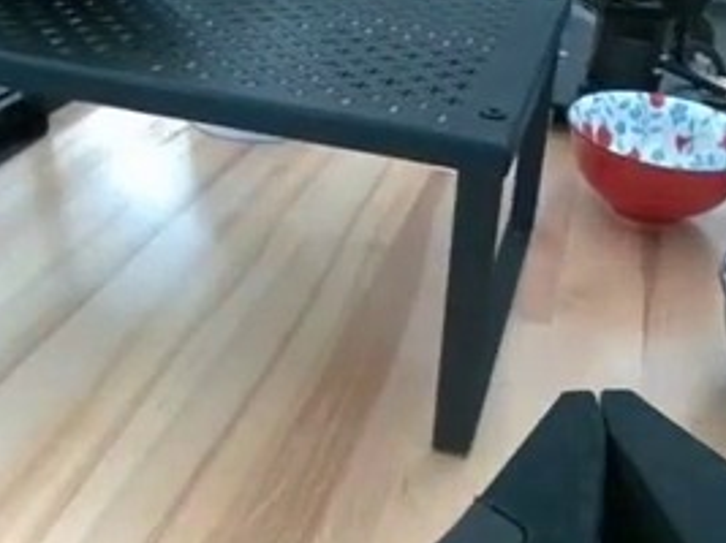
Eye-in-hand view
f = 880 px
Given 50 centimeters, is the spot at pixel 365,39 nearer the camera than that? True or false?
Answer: true
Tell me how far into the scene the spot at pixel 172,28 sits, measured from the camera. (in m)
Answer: 0.344 meters
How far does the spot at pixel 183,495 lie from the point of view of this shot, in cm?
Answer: 32.8 centimeters
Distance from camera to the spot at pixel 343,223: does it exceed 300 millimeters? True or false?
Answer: true
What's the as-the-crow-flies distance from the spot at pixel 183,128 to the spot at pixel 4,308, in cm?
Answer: 21.2 centimeters
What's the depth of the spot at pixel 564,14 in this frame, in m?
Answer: 0.410 meters
